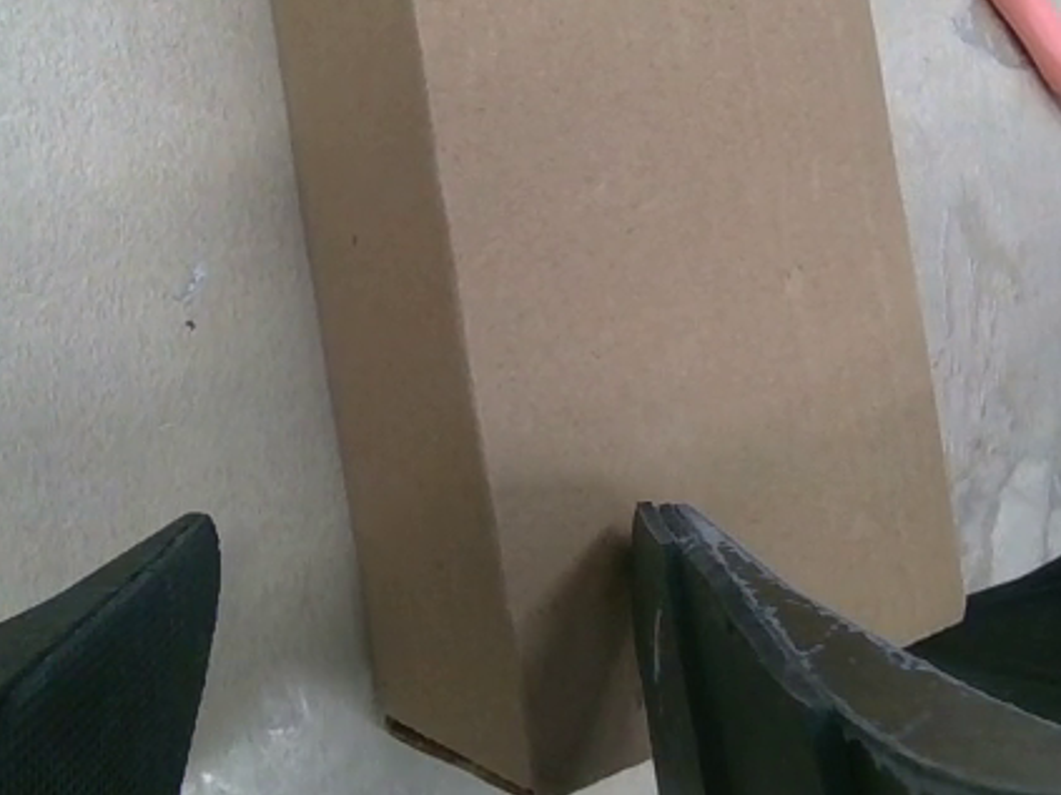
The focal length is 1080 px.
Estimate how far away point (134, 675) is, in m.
0.111
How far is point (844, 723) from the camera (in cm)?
8.0
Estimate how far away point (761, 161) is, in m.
0.168
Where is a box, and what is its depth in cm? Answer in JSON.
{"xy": [615, 274], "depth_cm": 15.2}
